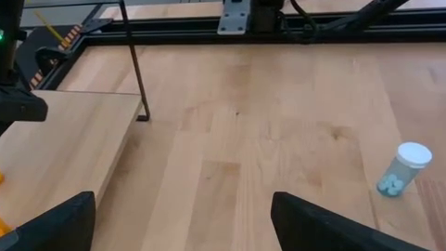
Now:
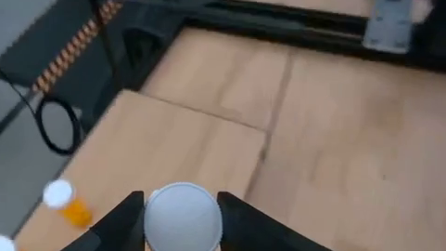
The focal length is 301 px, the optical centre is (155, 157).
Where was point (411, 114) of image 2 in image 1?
[255, 72]
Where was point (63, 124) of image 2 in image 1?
hidden
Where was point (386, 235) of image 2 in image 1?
[240, 151]
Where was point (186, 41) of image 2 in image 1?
[90, 55]
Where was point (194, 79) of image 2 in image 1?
[94, 79]
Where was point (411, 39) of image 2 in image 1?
[247, 24]
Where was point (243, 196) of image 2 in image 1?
[122, 139]
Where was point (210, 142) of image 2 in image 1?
[98, 110]
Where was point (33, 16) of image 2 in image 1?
out of view
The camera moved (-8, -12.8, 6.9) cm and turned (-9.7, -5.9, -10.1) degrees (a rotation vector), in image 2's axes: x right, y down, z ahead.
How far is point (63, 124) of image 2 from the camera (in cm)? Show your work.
Same point in image 1: hidden, so can't triangulate
Depth by eye ≈ 152.2 cm
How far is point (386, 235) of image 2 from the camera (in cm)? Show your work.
Same point in image 1: (240, 151)
Lens distortion: small
Without the rotation = (240, 151) rotated by (9.7, 5.9, 10.1) degrees = (280, 117)
Disparity in y = 117 - 235 = -118 px
Pixels from centre = 117 - 157 = -40 px
Depth = (focal length * move down - pixels from centre * move ahead) / disparity = (301 * (-12.8) - (-40) * 6.9) / (-118) = (-3852.8 - (-276)) / (-118) = -3576.8 / (-118) = 30.3 cm
